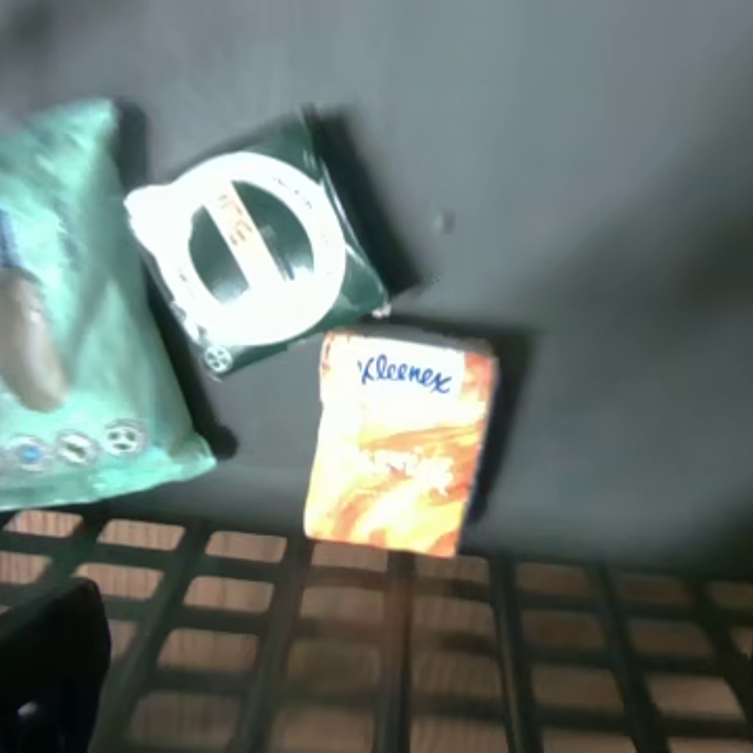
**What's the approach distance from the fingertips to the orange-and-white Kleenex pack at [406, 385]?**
11.9 cm.

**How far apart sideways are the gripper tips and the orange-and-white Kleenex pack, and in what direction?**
0.6 cm left.

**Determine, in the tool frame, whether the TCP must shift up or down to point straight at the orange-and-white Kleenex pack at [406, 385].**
Down.

